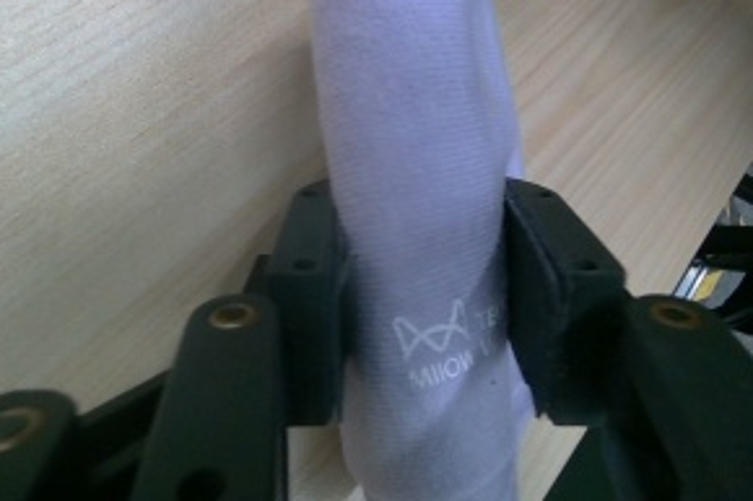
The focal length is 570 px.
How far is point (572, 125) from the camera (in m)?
0.15
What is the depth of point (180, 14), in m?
0.10
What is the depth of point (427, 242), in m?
0.07
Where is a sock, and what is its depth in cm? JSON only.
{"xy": [416, 102], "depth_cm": 7.2}
